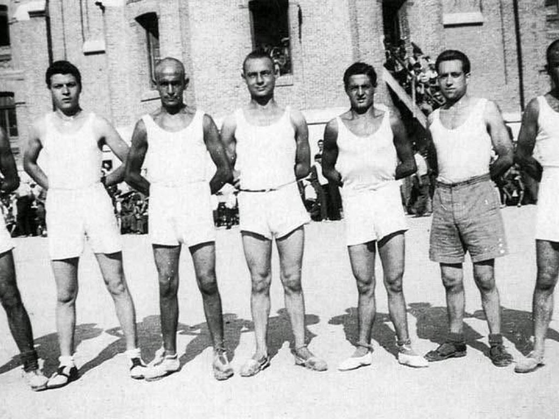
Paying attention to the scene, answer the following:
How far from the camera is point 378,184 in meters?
4.82

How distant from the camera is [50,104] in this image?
86.7 ft

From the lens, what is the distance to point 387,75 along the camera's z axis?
20.4m

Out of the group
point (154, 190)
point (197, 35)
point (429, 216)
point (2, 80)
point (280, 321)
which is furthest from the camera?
point (2, 80)

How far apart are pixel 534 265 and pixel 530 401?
5.24 meters

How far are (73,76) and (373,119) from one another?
2351mm

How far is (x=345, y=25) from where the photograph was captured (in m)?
19.5

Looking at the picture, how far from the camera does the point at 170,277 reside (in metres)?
4.84

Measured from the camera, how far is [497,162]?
16.0 feet

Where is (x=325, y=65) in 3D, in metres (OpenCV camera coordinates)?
(1.46, -4.55, 19.75)

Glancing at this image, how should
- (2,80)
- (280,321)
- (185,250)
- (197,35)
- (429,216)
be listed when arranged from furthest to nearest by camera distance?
(2,80), (197,35), (429,216), (185,250), (280,321)

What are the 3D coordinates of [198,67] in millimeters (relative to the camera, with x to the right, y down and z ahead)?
(-2563, -4526, 19748)

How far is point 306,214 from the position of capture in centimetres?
487

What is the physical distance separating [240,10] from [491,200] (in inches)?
647

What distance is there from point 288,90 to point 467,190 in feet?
51.4

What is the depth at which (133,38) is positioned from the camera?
21536 mm

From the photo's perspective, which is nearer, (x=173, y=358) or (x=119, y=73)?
(x=173, y=358)

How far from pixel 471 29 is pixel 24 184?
17299 mm

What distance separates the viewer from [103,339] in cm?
621

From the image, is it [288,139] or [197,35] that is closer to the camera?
[288,139]

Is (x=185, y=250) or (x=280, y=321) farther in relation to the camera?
(x=185, y=250)

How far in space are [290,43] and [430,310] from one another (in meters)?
15.0

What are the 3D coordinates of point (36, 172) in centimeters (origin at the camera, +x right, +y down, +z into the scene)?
(-196, -30, 499)
